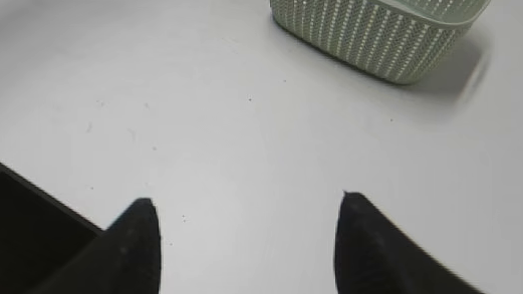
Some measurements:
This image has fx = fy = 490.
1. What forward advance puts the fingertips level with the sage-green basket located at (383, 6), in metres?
0.305 metres.
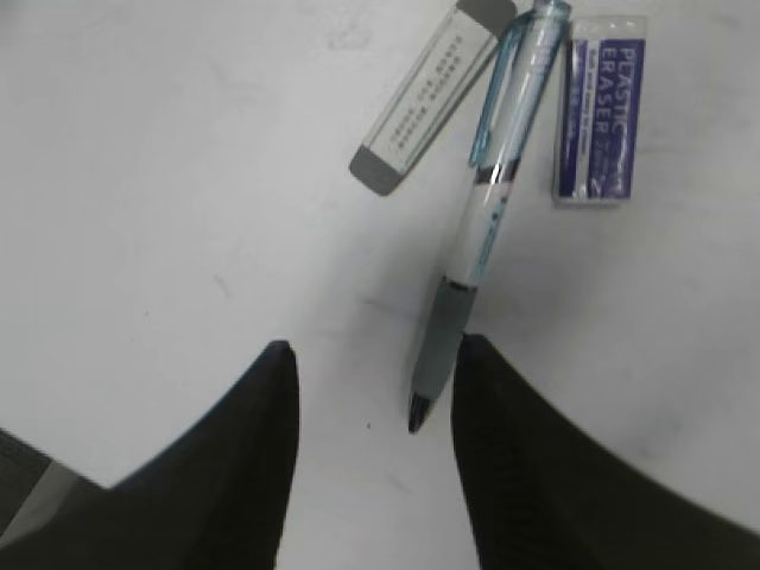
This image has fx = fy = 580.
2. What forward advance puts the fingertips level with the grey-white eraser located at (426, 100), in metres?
0.068 metres.
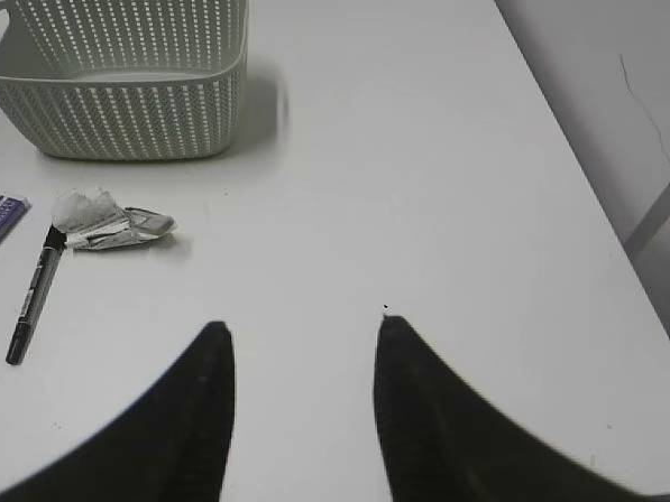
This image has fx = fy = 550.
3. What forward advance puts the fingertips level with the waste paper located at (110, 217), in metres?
0.281 metres.
